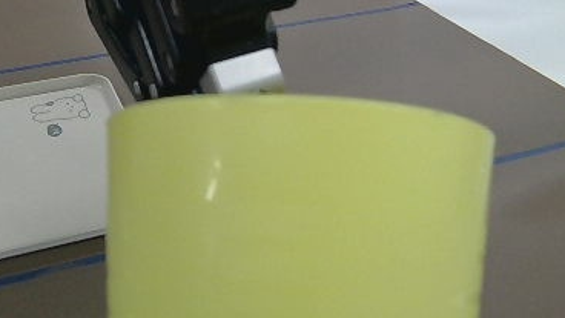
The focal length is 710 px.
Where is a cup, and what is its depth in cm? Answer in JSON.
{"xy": [297, 237], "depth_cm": 10.7}
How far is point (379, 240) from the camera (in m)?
0.105
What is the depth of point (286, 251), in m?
0.108
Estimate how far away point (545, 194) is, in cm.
66.7
